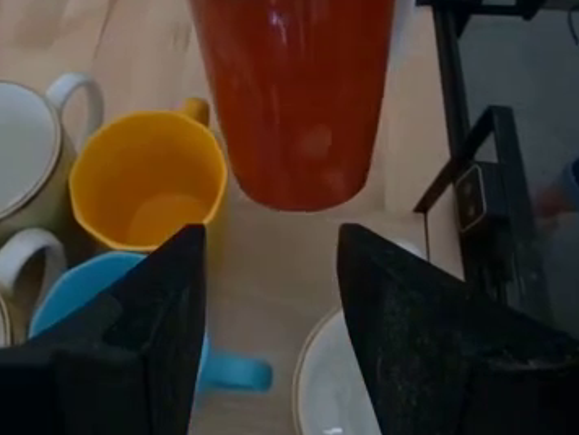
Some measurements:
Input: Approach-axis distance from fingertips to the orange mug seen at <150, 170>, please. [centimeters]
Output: 23.3 centimeters
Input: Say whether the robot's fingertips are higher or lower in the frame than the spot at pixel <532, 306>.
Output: higher
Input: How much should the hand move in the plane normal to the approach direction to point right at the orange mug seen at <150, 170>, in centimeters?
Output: left by 6.5 centimeters, down by 7.0 centimeters
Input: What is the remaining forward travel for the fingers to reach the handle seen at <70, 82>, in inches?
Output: 8.6 inches
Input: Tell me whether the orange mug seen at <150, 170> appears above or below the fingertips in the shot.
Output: above
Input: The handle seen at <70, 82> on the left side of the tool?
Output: yes
